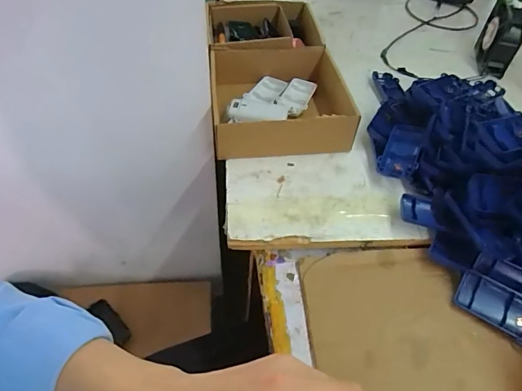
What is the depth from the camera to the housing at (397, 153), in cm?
57.3
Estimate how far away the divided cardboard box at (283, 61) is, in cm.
68.0
